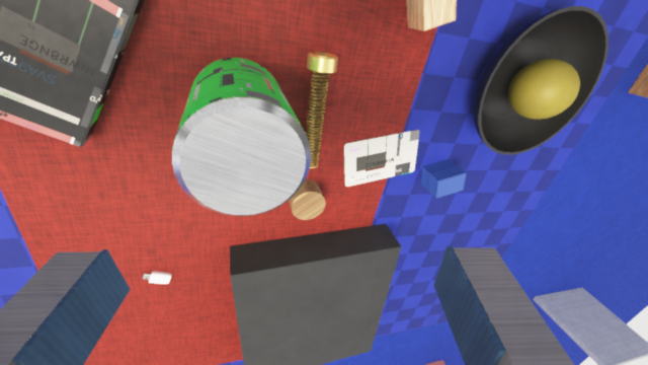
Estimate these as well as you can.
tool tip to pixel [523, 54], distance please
Approx. 33.2 centimetres
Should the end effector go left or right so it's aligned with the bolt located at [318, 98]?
Right
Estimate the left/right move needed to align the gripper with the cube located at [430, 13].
Right 10.0 centimetres
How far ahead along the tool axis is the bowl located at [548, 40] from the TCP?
Approx. 24.7 centimetres
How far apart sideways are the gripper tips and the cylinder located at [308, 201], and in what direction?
Right 0.2 centimetres
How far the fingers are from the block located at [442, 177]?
Approx. 26.7 centimetres
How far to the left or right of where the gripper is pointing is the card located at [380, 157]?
Right 8.0 centimetres
